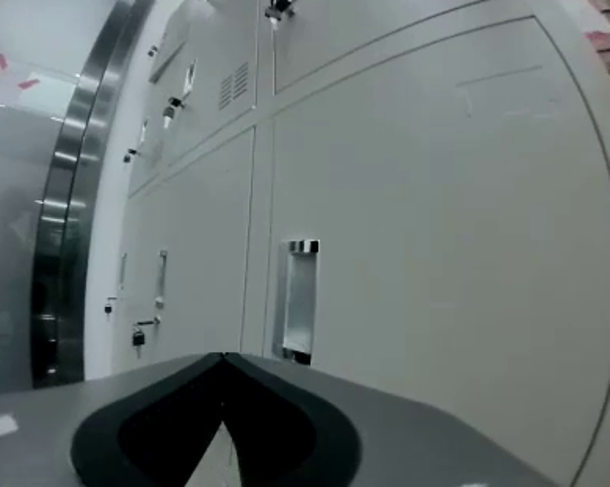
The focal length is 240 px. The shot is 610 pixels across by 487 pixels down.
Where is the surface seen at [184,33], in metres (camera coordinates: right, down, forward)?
(-0.314, -0.654, 0.518)

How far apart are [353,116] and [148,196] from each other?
0.48 metres

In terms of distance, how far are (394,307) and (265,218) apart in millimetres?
145

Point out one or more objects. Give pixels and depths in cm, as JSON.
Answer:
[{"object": "recessed handle", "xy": [298, 299], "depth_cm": 20.7}, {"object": "locker door", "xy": [433, 241], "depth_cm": 15.6}]

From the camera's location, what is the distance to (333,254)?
0.20 meters

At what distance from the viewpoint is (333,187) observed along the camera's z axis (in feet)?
0.66

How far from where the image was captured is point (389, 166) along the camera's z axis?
177 millimetres

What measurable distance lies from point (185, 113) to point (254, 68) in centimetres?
20.8

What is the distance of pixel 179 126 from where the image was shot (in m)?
0.41

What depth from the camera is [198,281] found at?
11.68 inches

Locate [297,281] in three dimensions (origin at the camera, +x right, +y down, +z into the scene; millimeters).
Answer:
(-6, 33, 210)

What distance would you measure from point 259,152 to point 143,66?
86.3cm

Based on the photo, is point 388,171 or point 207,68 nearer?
point 388,171

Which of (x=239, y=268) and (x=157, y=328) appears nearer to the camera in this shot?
(x=239, y=268)

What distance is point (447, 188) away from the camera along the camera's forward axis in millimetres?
153

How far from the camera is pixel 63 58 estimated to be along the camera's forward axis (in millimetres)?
497

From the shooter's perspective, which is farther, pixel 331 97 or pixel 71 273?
pixel 71 273

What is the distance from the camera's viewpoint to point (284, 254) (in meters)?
0.22
